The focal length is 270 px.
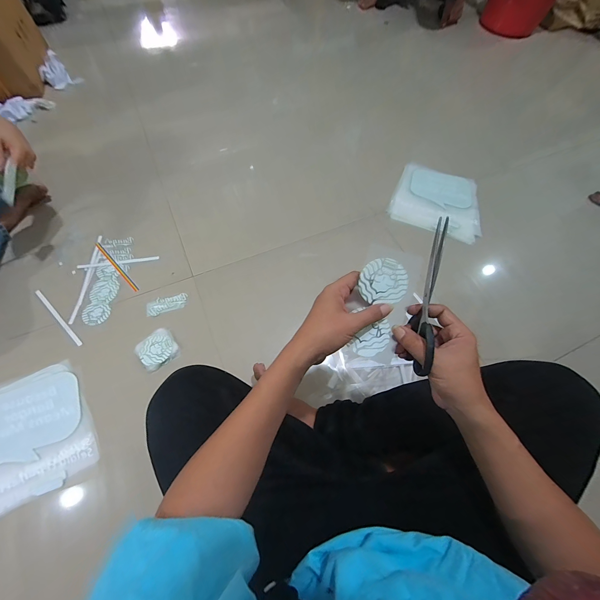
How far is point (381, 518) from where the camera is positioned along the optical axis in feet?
1.247

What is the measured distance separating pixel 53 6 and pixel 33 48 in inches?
15.90

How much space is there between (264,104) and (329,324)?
1.145m

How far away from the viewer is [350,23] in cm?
152.8

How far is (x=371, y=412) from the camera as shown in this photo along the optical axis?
1.789 feet

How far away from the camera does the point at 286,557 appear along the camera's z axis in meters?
0.356

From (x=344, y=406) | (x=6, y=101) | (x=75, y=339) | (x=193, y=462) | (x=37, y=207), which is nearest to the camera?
(x=193, y=462)

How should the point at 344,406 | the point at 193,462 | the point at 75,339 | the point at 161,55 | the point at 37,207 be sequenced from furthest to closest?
the point at 161,55 → the point at 37,207 → the point at 75,339 → the point at 344,406 → the point at 193,462

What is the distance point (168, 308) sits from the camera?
712 mm

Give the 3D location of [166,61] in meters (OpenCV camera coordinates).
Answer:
(-0.802, -1.430, 1.627)

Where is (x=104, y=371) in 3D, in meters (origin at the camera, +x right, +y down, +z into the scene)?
(-0.455, 0.166, 0.632)

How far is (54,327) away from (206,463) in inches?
25.49

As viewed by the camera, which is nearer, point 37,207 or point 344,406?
point 344,406

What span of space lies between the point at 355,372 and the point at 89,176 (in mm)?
1071

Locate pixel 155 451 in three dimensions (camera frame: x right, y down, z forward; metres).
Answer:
(-0.205, 0.214, 0.385)

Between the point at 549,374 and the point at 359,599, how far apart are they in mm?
411

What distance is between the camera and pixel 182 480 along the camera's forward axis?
0.304 m

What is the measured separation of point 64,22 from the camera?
1.299 m

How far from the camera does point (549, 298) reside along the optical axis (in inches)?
38.80

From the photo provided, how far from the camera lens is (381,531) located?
34.7 cm

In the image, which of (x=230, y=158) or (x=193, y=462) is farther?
(x=230, y=158)

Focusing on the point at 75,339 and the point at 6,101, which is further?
the point at 6,101

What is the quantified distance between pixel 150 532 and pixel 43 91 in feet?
5.001
